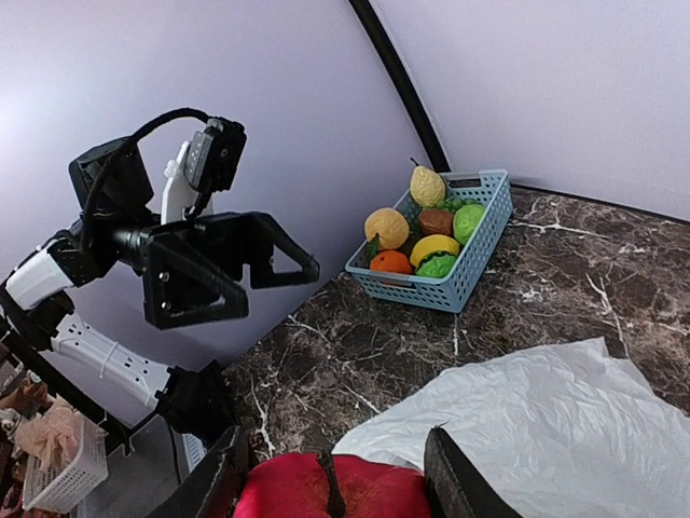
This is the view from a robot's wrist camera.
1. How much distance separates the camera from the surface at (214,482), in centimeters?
~6.4 cm
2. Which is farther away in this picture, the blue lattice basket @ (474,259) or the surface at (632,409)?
the blue lattice basket @ (474,259)
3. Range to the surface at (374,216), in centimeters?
~62.5 cm
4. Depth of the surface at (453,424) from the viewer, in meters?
~0.189 m
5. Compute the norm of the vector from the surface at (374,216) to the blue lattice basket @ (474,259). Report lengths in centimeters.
~18.4 cm
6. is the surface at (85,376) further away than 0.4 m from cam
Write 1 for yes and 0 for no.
1
